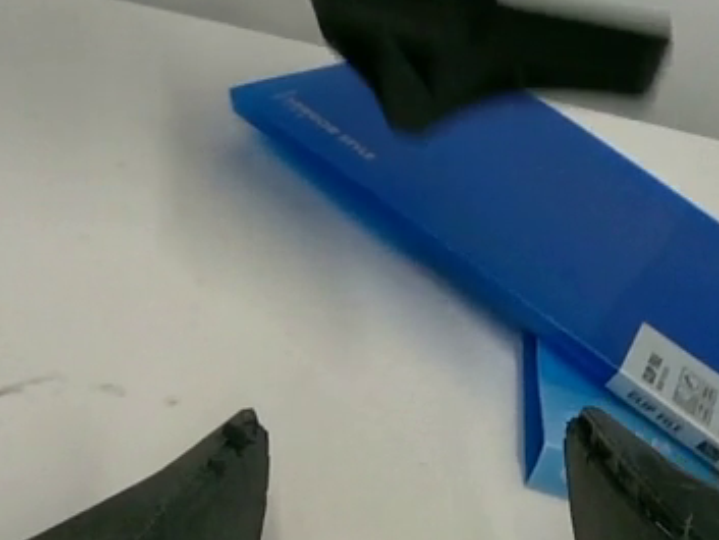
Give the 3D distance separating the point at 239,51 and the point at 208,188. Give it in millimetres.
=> 125 millimetres
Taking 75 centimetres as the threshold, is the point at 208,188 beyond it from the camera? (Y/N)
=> N
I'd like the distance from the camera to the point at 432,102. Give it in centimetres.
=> 24.8 centimetres
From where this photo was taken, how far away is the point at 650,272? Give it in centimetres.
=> 41.3 centimetres
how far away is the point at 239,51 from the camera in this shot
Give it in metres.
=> 0.467 metres
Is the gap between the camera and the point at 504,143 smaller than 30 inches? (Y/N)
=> Y
